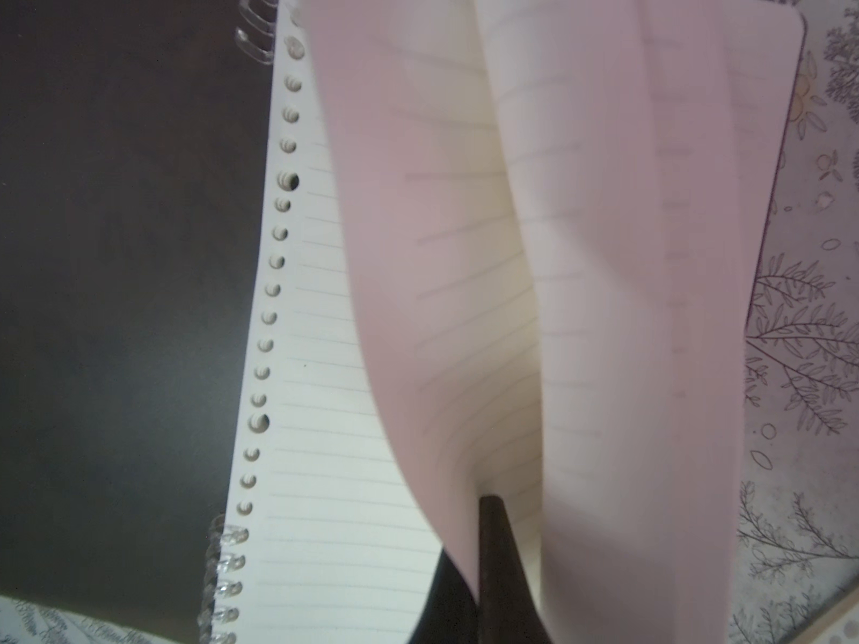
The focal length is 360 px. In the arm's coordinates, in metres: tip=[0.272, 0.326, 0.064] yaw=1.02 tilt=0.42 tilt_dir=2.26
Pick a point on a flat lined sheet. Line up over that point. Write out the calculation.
Flat lined sheet: at (323, 473)
Spot straight below the gripper: (463, 446)
Error right in the image ~ -0.054 m
Error up in the image ~ -0.008 m
Image right, in the arm's axes = (cos(yaw), sin(yaw)) = (cos(1.02), sin(1.02)) = (0.523, 0.852)
Image up, in the arm's axes = (-sin(yaw), cos(yaw)) = (-0.852, 0.523)
Move = error right * image right + error up * image up = -0.054 * (0.523, 0.852) + (-0.008) * (-0.852, 0.523) = (-0.021, -0.050) m
Goal = tip + move = (0.272, 0.326) + (-0.021, -0.050) = (0.251, 0.276) m
Distance to move = sqrt((-0.021)**2 + (-0.050)**2) = 0.054 m
Lined up before moving (within 0.02 m)? 0.054 >= 0.02, so no
